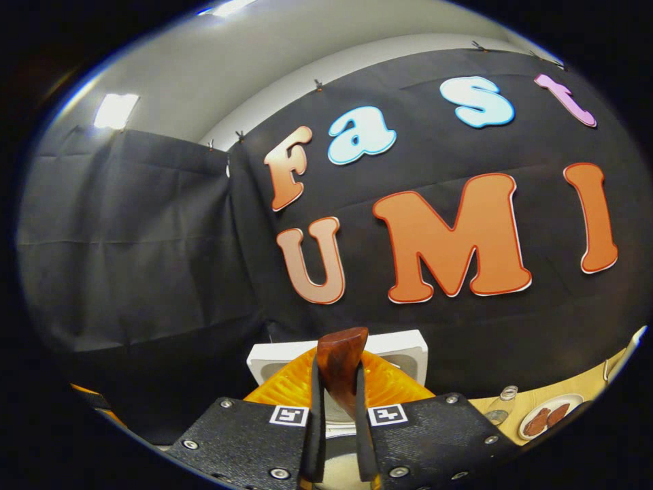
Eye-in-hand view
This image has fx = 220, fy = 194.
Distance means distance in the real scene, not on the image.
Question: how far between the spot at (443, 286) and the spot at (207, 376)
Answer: 83.7 centimeters

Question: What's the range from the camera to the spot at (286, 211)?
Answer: 75.5 centimeters

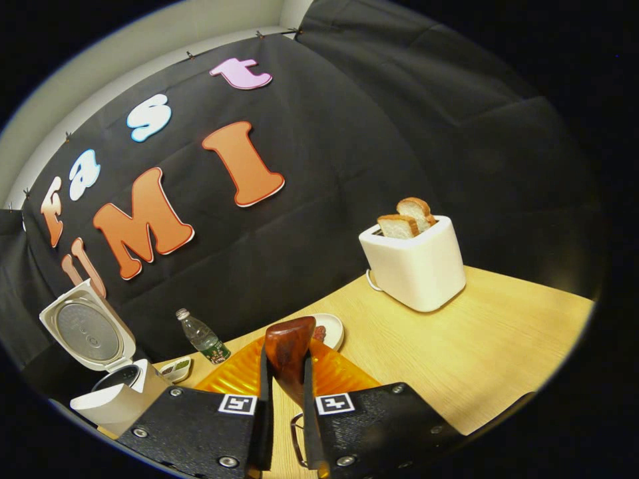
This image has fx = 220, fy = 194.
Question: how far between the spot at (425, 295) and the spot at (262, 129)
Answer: 64.0 centimeters

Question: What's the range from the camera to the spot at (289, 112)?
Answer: 57.3 centimeters

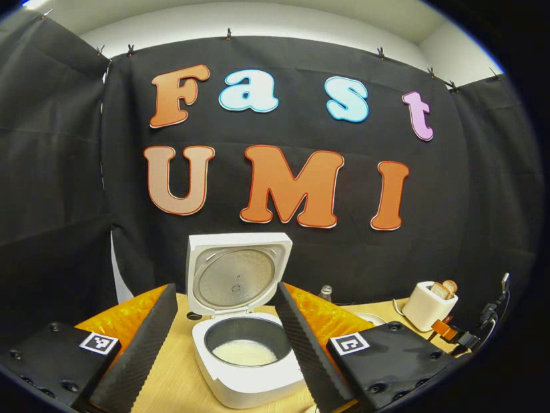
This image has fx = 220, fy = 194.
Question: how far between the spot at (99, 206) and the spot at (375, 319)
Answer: 122.0 centimeters

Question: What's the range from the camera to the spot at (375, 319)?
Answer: 62.5 centimeters

